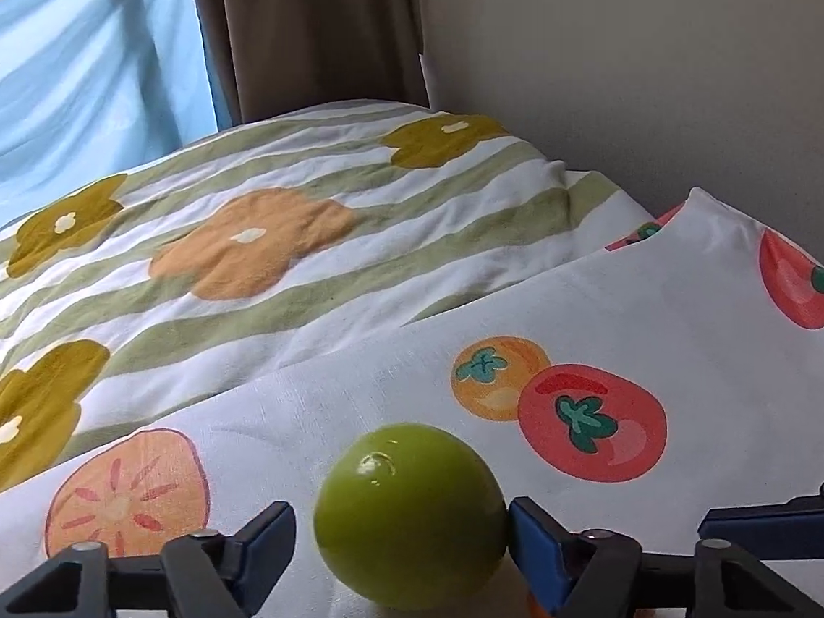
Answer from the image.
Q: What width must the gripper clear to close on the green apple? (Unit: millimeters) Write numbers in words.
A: Fifty-one millimetres.
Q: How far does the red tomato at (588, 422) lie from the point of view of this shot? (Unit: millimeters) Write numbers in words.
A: Two hundred three millimetres.
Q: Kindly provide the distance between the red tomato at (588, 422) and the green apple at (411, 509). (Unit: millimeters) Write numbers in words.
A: One hundred five millimetres.
